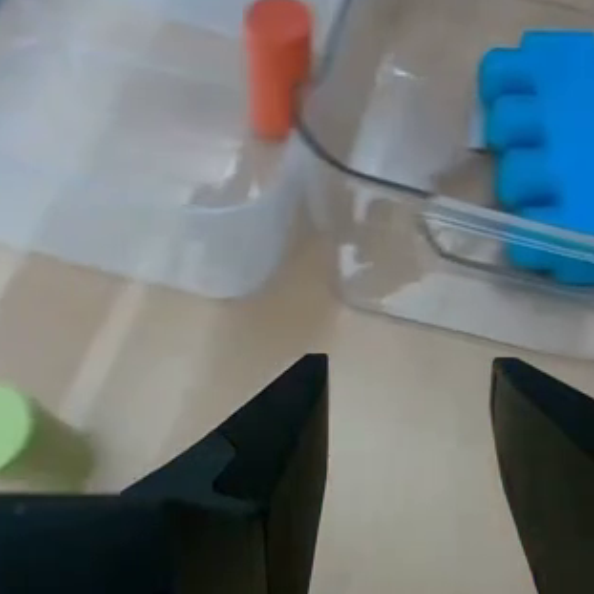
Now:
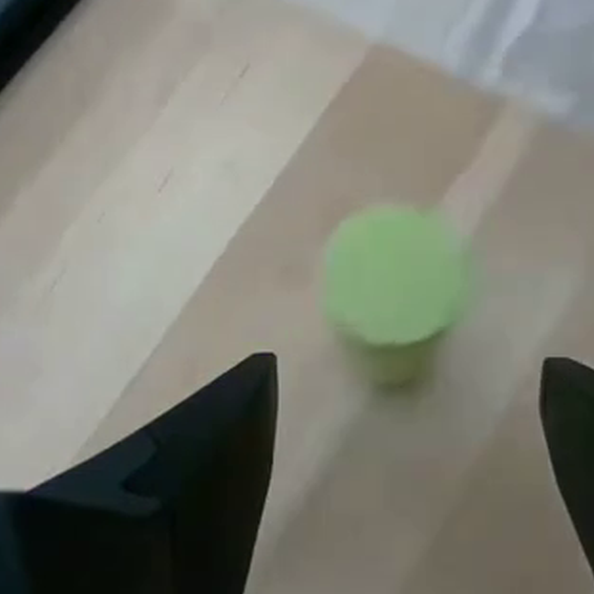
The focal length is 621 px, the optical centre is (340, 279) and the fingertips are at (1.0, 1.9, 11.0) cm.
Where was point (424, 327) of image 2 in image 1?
[3, 457]
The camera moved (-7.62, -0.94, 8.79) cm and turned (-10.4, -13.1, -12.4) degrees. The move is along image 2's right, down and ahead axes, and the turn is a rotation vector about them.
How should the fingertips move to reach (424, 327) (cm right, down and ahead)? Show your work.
Same point in image 1: (3, 457)
Lens distortion: small
Corrected for the turn = (3, 457) rotated by (10.4, 13.1, 12.4) degrees = (159, 277)
Disparity in x = 159 − 424 = -265 px
Pixels from centre = 159 − 340 = -181 px
Depth = (focal length × move right − pixels from centre × move ahead) ÷ disparity = (621 × (-7.62) − (-181) × 8.79) ÷ (-265) = (-4732.02 − (-1590.99)) ÷ (-265) = -3141.03 ÷ (-265) = 11.9 cm
Right of the camera = (x − centre x) × depth ÷ focal length = (424 − 340) × 11.9 ÷ 621 = 1.6 cm
Down from the camera = (y − centre y) × depth ÷ focal length = (327 − 279) × 11.9 ÷ 621 = 0.9 cm
Offset = (right, down, depth) − fingertips = (1.6, 0.9, 11.9) − (1.0, 1.9, 11.0) = (0.6, -1.0, 0.9) cm
Between the fingers? maybe
